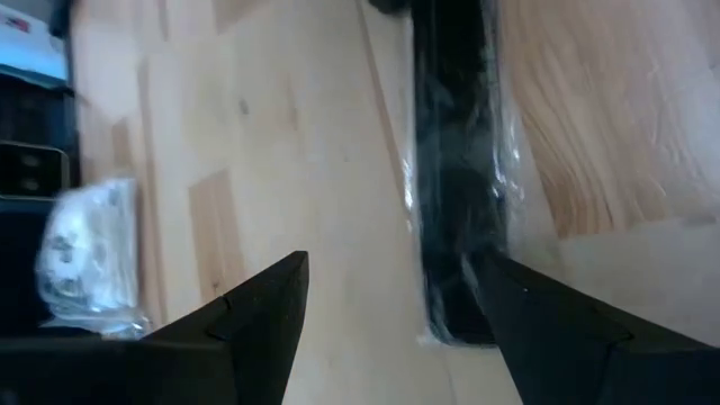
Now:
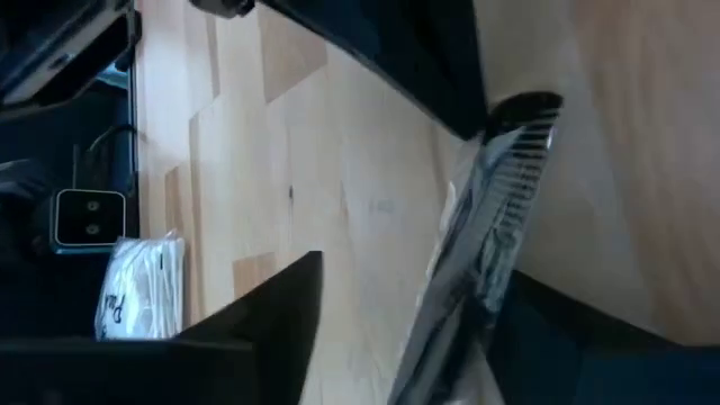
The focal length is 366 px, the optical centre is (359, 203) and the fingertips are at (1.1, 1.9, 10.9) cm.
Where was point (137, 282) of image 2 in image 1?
[87, 219]
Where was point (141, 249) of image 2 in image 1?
[88, 190]
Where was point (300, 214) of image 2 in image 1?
[253, 126]
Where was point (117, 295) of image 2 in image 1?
[64, 235]
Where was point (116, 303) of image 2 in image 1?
[64, 242]
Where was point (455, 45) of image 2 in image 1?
out of view
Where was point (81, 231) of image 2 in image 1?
[17, 184]
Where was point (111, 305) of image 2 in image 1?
[58, 246]
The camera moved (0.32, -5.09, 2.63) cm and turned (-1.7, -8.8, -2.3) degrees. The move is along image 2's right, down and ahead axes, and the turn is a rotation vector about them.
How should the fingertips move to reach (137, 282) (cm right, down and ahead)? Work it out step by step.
In image 1: (87, 219)
Lens distortion: small
Without the rotation = (87, 219) rotated by (1.7, 8.8, 2.3) degrees = (166, 198)
Disparity in y = 198 - 282 = -84 px
Pixels from centre = 198 - 203 = -5 px
Depth = (focal length * move down - pixels from centre * move ahead) / disparity = (366 * (-5.09) - (-5) * 2.63) / (-84) = (-1862.94 - (-13.15)) / (-84) = -1849.79 / (-84) = 22.0 cm
Right of the camera ≈ -13.5 cm
Down from the camera ≈ 4.8 cm
From the fingertips = (right, down, depth) - fingertips = (-13.5, 4.8, 22.0) - (1.1, 1.9, 10.9) = (-14.6, 2.9, 11.1) cm
Between the fingers? no
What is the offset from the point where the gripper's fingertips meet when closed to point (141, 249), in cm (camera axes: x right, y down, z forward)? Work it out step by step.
In image 1: (88, 190)
Lens distortion: small
Without the rotation = (88, 190) rotated by (1.7, 8.8, 2.3) degrees = (167, 172)
Disparity in y = 172 - 249 = -77 px
Pixels from centre = 172 - 203 = -31 px
Depth = (focal length * move down - pixels from centre * move ahead) / disparity = (366 * (-5.09) - (-31) * 2.63) / (-77) = (-1862.94 - (-81.53)) / (-77) = -1781.41 / (-77) = 23.1 cm
Right of the camera = (x - centre x) * depth / focal length = (141 - 359) * 23.1 / 366 = -13.8 cm
Down from the camera = (y - centre y) * depth / focal length = (249 - 203) * 23.1 / 366 = 2.9 cm
From the fingertips = (right, down, depth) - fingertips = (-13.8, 2.9, 23.1) - (1.1, 1.9, 10.9) = (-14.9, 1.0, 12.2) cm
Between the fingers? no
